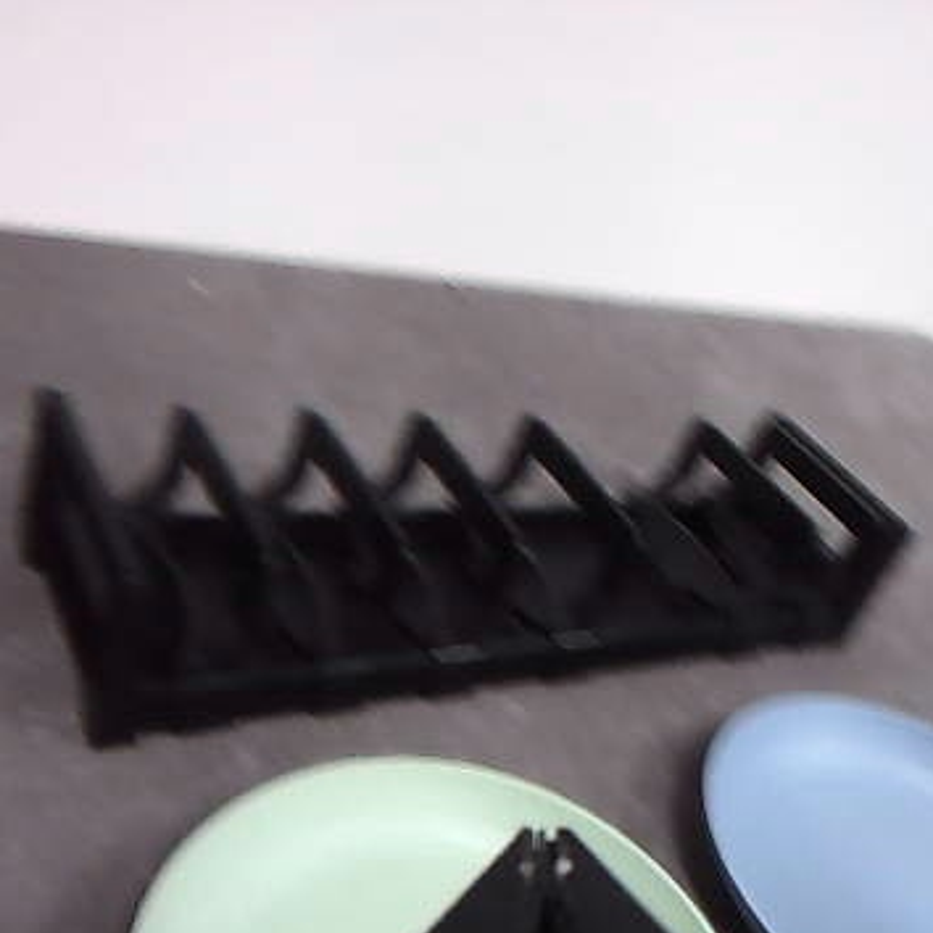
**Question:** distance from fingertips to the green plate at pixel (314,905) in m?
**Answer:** Close to 0.289 metres.

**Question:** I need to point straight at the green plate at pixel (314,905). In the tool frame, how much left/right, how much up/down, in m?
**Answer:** Shift 0.077 metres to the left and 0.157 metres down.

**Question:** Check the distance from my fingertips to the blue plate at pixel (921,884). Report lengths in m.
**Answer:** Estimated at 0.430 metres.

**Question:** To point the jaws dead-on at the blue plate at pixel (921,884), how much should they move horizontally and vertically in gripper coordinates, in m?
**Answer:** The sideways and vertical offset from the gripper's axis to the blue plate at pixel (921,884) is 0.164 metres to the right and 0.215 metres down.

